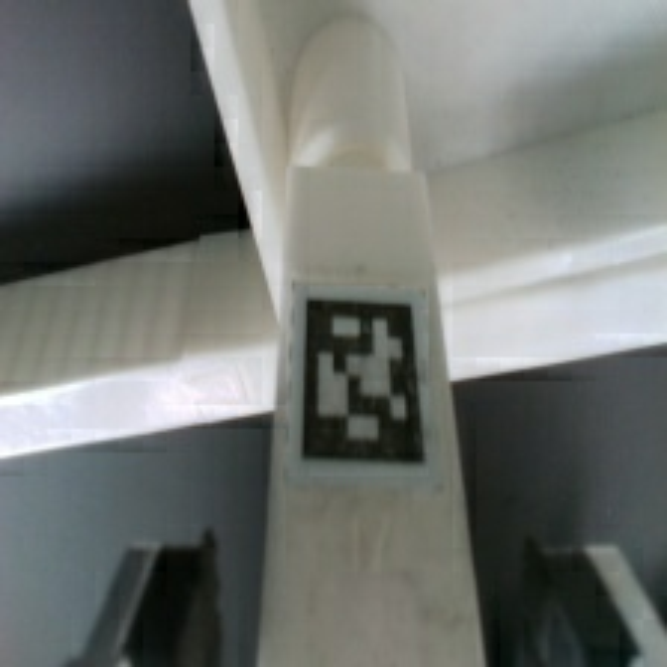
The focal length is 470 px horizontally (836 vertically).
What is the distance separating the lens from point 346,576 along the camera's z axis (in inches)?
2.67

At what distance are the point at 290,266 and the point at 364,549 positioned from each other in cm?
3.6

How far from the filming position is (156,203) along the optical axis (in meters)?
0.159

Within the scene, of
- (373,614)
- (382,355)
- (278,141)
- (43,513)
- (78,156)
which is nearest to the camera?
(373,614)

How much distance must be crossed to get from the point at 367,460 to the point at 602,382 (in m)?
0.166

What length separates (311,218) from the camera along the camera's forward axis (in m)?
0.098

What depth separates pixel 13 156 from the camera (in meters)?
0.150

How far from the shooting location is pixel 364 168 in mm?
111

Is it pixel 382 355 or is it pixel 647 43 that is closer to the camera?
pixel 382 355

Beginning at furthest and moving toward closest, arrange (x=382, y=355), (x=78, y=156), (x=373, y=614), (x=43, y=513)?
1. (x=43, y=513)
2. (x=78, y=156)
3. (x=382, y=355)
4. (x=373, y=614)

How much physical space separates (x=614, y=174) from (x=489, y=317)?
0.042 meters

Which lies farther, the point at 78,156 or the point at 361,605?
the point at 78,156

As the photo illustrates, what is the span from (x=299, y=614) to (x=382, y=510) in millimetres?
19

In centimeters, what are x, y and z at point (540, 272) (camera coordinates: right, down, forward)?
(5.7, -0.9, 13.4)

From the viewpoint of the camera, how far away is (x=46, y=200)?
6.24 inches

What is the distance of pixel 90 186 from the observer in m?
0.156

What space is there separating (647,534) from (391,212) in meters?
0.242

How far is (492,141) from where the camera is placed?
0.146m

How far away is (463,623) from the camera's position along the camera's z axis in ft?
0.224

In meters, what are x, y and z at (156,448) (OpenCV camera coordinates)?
(-0.087, 0.032, 0.225)

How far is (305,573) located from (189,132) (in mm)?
106

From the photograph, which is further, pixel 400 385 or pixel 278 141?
pixel 278 141

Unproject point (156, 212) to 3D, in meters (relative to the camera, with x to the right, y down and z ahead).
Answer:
(-0.062, -0.022, 0.161)
